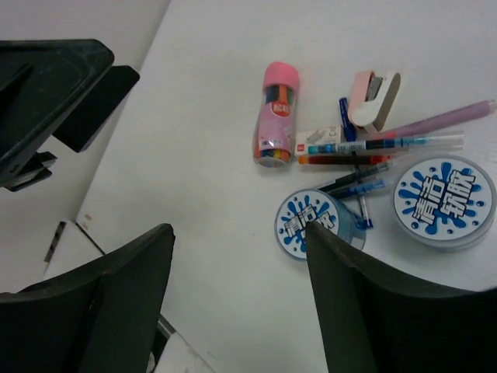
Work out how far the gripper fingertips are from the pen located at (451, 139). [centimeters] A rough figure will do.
23 centimeters
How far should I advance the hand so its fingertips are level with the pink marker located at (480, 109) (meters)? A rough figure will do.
0.14 meters
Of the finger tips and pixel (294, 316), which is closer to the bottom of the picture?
Pixel (294, 316)
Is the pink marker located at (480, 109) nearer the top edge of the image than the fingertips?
Yes
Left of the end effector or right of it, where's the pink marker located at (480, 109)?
Right
